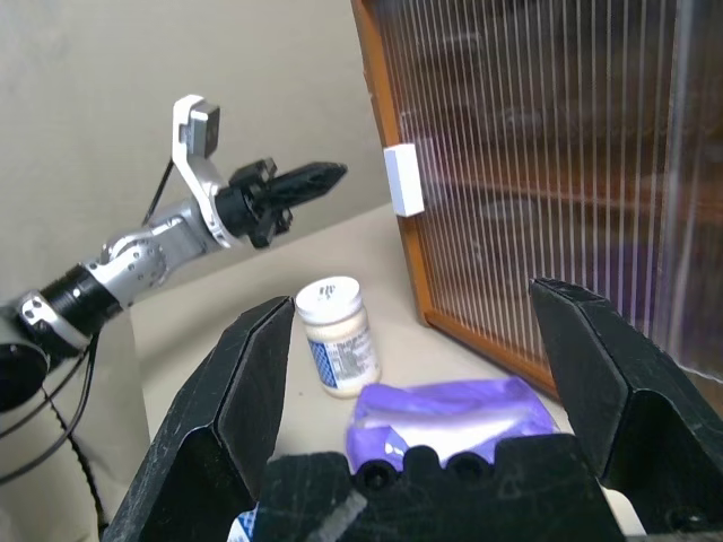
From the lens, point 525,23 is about 0.242 meters away.
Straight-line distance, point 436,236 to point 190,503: 0.344 meters.
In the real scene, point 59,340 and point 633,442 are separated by 0.396 meters, point to point.
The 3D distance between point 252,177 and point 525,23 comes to 0.246 meters.
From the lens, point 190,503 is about 0.064 meters away.
